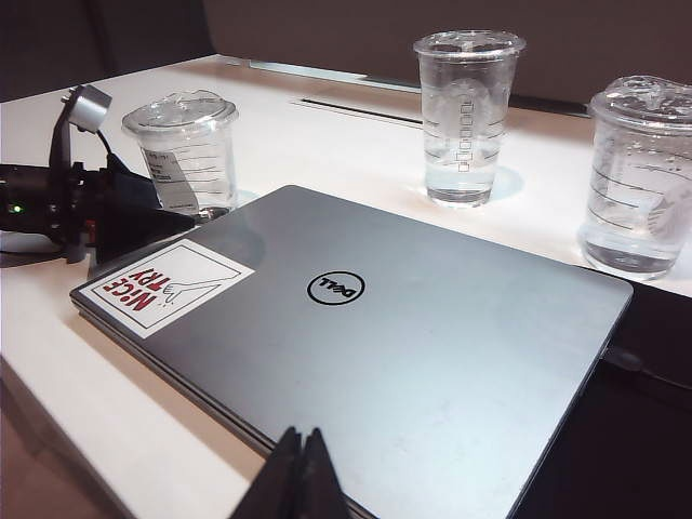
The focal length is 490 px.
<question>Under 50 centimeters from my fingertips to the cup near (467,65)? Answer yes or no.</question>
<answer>yes</answer>
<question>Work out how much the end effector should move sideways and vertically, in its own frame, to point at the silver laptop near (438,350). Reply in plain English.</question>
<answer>In the gripper's own frame, pointing the fingers straight at the silver laptop near (438,350) calls for a shift of 5.5 centimeters right and 11.1 centimeters down.</answer>
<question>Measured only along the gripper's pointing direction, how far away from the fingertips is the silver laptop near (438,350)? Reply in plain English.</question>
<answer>The axial distance from the jaws to the silver laptop is 15.1 centimeters.</answer>
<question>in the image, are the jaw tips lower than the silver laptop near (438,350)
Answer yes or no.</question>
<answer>Yes.</answer>
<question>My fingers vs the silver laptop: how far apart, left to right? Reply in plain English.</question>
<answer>The left-right offset of the silver laptop with respect to the end effector is 5.5 centimeters right.</answer>
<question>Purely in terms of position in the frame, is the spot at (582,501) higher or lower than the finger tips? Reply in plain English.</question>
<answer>The spot at (582,501) is lower in the frame.</answer>
